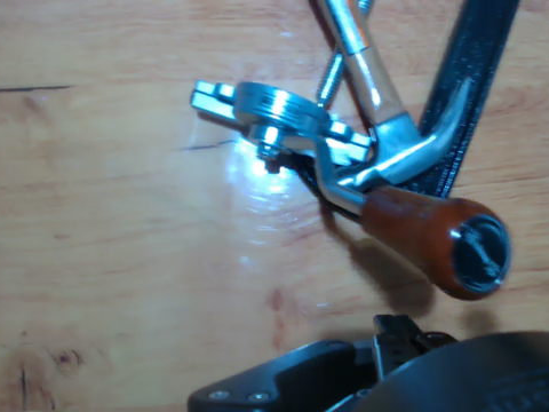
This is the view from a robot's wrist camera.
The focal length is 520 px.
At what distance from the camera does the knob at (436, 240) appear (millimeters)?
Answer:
220
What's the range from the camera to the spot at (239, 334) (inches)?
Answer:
17.5
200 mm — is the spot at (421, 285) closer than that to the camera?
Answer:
No
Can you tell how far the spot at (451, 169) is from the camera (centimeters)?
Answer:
42.6
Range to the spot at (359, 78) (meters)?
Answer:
0.409
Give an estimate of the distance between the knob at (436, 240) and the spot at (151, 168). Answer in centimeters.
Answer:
29.4
